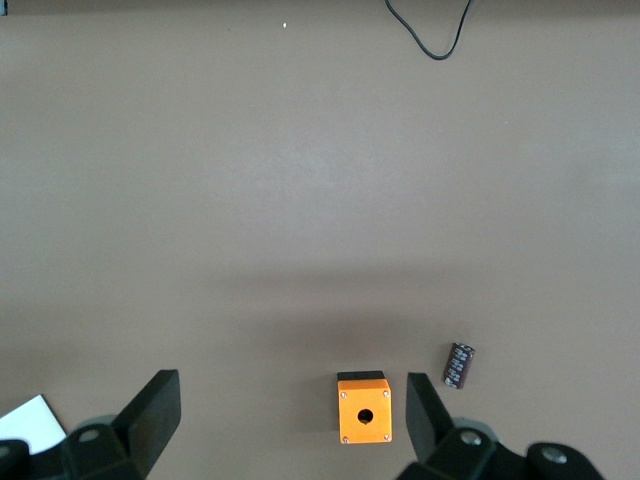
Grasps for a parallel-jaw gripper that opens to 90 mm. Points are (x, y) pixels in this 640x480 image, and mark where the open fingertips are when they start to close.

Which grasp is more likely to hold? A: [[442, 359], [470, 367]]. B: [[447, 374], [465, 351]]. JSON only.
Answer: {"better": "A", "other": "too_narrow"}

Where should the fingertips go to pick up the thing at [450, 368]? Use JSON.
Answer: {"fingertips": [[439, 359], [471, 370]]}

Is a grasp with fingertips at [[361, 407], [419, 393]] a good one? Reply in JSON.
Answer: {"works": false, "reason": "finger_hits_object"}

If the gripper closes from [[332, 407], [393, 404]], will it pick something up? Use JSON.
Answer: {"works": true}

